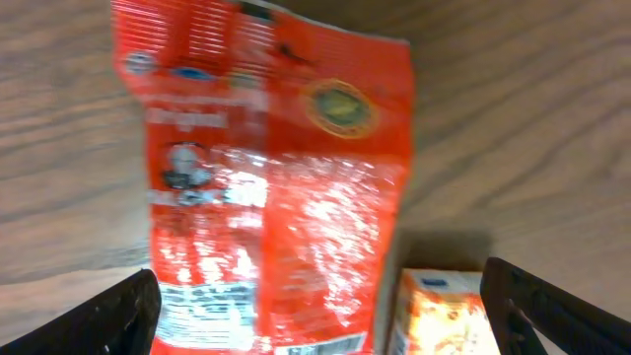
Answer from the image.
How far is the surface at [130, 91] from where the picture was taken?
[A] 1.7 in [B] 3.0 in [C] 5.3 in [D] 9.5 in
C
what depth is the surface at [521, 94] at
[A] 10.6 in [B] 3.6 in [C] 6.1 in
C
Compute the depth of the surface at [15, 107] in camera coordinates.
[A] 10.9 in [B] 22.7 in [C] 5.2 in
C
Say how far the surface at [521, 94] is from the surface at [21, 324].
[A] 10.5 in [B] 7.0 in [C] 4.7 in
A
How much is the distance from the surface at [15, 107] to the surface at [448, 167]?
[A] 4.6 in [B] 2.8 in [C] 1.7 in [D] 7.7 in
D
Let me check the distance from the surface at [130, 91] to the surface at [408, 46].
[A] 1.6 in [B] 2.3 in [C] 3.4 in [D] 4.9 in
D
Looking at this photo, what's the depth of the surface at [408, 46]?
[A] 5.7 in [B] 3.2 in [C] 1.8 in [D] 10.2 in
A
